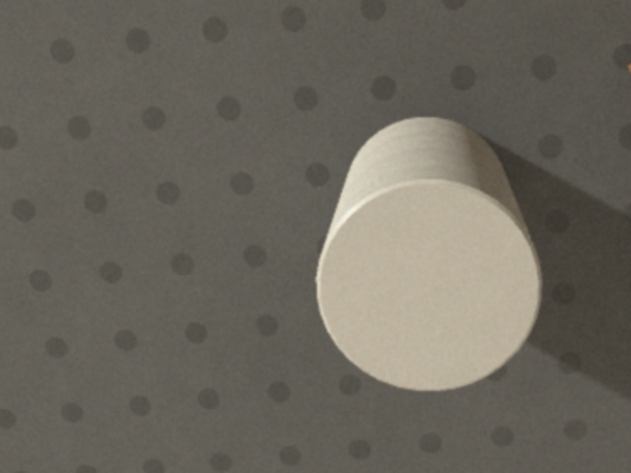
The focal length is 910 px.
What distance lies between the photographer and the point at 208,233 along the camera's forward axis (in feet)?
1.013

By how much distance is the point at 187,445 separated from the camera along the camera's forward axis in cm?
33.3

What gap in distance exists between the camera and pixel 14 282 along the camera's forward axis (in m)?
0.322

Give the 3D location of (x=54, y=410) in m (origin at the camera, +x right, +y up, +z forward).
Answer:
(-0.093, -0.062, 0.335)

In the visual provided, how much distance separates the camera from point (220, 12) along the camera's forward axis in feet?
0.941

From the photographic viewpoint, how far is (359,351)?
0.721ft

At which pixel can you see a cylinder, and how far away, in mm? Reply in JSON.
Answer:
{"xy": [428, 260], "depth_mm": 211}

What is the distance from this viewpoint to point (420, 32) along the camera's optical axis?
28.2 cm

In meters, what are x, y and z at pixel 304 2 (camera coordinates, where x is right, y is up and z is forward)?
(-0.003, 0.073, 0.283)

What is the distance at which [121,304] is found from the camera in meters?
0.320

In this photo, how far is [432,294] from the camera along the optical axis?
0.701 ft
